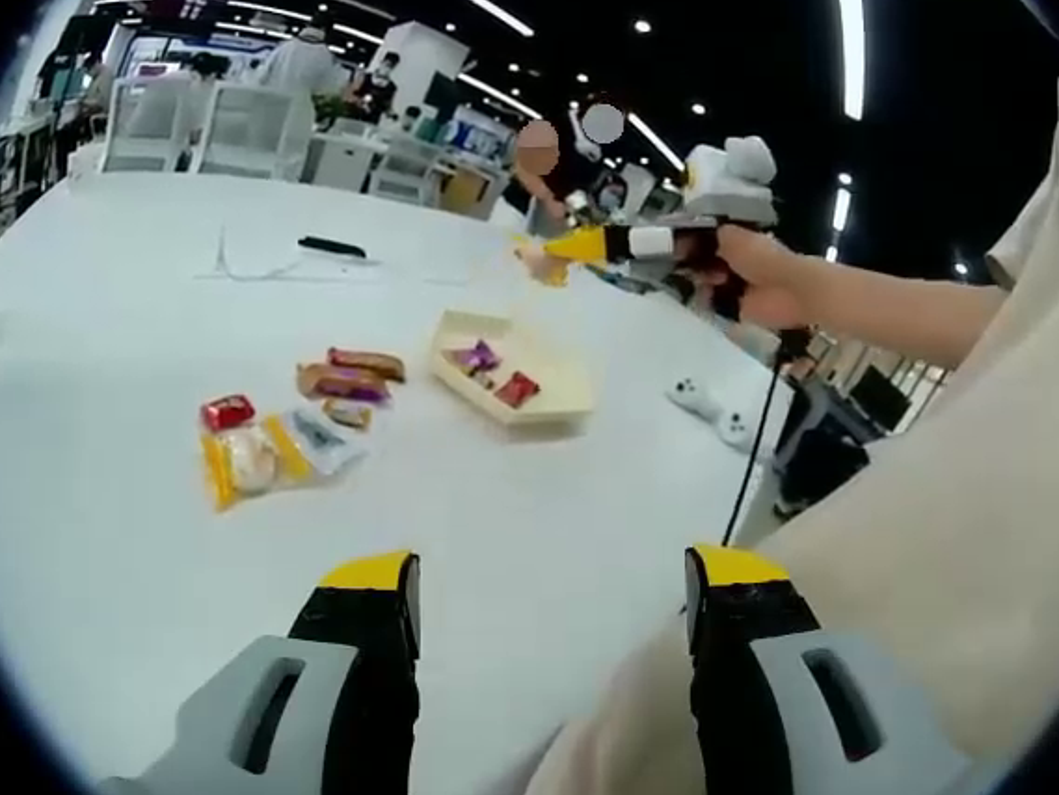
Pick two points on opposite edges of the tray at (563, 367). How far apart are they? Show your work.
Real size ≈ 21.0 cm
Opposite edges: (438, 329), (584, 416)
Size in pixels = √((584 − 438)² + (416 − 329)²) = 170 px
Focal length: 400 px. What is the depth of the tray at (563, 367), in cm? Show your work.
Depth = focal length × real size / size in pixels = 400 × 21.0 / 170 = 49.4 cm
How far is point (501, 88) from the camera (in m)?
4.641
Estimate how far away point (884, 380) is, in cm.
259.6
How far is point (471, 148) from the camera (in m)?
4.702
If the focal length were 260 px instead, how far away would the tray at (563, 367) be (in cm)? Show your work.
Depth = focal length × real size / size in pixels = 260 × 21.0 / 170 = 32.1 cm
